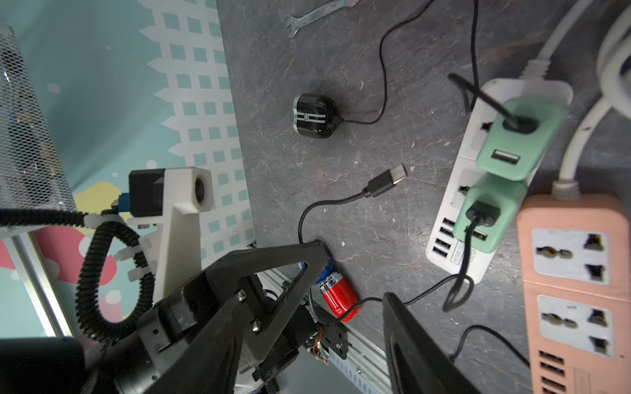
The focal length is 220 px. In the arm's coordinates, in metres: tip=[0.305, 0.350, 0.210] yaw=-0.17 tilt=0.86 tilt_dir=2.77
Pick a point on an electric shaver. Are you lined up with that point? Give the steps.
Electric shaver: at (314, 116)
Where the gripper would land if it went straight down: (451, 212)
Error right in the image ≈ -0.180 m
Error up in the image ≈ 0.075 m
Image right, in the arm's axes = (cos(yaw), sin(yaw)) = (cos(-0.17), sin(-0.17)) = (0.986, -0.169)
Image up, in the arm's axes = (-sin(yaw), cos(yaw)) = (0.169, 0.986)
Move = error right × image right + error up × image up = -0.180 × (0.986, -0.169) + 0.075 × (0.169, 0.986) = (-0.165, 0.104) m
Target = tip + move = (0.305, 0.350) + (-0.165, 0.104) = (0.140, 0.454) m
Distance to move = √((-0.165)² + 0.104²) = 0.195 m
Lined up (within 0.02 m)? 0.195 ≥ 0.02, so no
